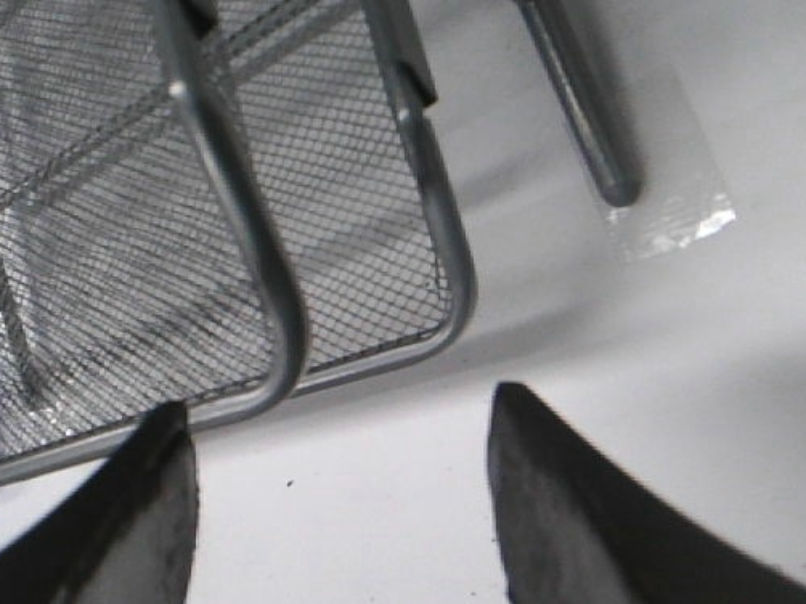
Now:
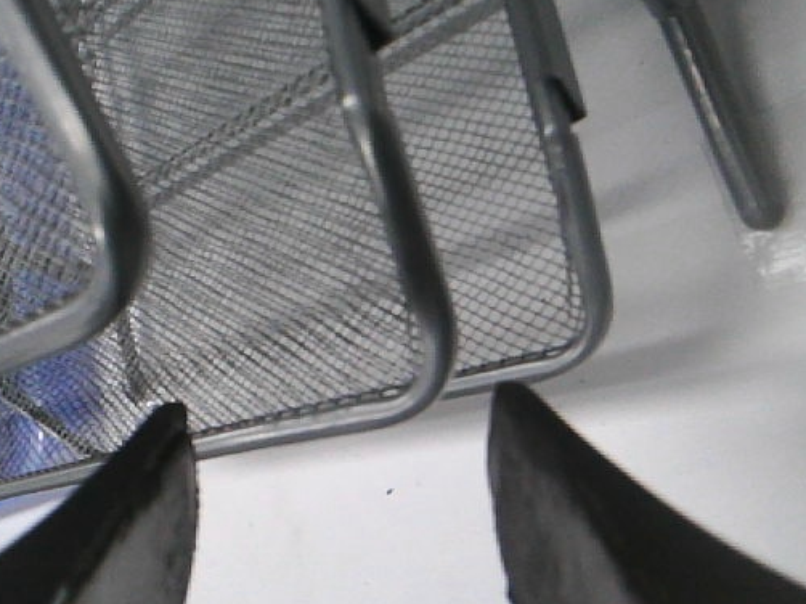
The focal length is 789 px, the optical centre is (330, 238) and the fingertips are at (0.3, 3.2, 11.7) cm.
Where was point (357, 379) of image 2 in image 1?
[223, 373]
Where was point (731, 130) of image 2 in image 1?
[589, 111]
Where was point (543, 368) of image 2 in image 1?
[416, 351]
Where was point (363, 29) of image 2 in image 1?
[187, 15]
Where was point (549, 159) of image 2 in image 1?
[405, 143]
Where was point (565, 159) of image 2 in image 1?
[420, 143]
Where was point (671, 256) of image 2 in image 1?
[540, 235]
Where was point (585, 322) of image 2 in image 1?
[452, 303]
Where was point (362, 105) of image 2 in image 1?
[189, 92]
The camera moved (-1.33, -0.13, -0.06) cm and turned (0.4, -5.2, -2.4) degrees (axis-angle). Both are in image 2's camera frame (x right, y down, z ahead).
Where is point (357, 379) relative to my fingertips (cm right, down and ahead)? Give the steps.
Match in image 1: (223, 373)
Lens distortion: small
Corrected for the turn = (223, 373) rotated by (-0.4, 5.2, 2.4) degrees = (290, 374)
Disparity in x = 290 − 357 = -67 px
Pixels from centre = 290 − 330 = -40 px
Depth = (focal length × move right − pixels from centre × move ahead) ÷ disparity = (789 × (-1.33) − (-40) × (-0.06)) ÷ (-67) = (-1049.37 − 2.4) ÷ (-67) = -1051.77 ÷ (-67) = 15.7 cm
Right of the camera = (x − centre x) × depth ÷ focal length = (357 − 330) × 15.7 ÷ 789 = 0.5 cm
Down from the camera = (y − centre y) × depth ÷ focal length = (379 − 238) × 15.7 ÷ 789 = 2.8 cm
Offset = (right, down, depth) − fingertips = (0.5, 2.8, 15.7) − (0.3, 3.2, 11.7) = (0.2, -0.4, 4.0) cm
Would closing now pinch that exact spot? no
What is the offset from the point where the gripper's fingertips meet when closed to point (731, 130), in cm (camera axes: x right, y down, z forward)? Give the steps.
Match in image 1: (589, 111)
Lens distortion: small
Corrected for the turn = (589, 111) rotated by (-0.4, 5.2, 2.4) degrees = (676, 125)
Disparity in x = 676 − 731 = -55 px
Pixels from centre = 676 − 330 = 346 px
Depth = (focal length × move right − pixels from centre × move ahead) ÷ disparity = (789 × (-1.33) − 346 × (-0.06)) ÷ (-55) = (-1049.37 − (-20.76)) ÷ (-55) = -1028.61 ÷ (-55) = 18.7 cm
Right of the camera = (x − centre x) × depth ÷ focal length = (731 − 330) × 18.7 ÷ 789 = 9.5 cm
Down from the camera = (y − centre y) × depth ÷ focal length = (130 − 238) × 18.7 ÷ 789 = -2.6 cm
Offset = (right, down, depth) − fingertips = (9.5, -2.6, 18.7) − (0.3, 3.2, 11.7) = (9.2, -5.8, 7.0) cm
Would closing now pinch that exact spot? no
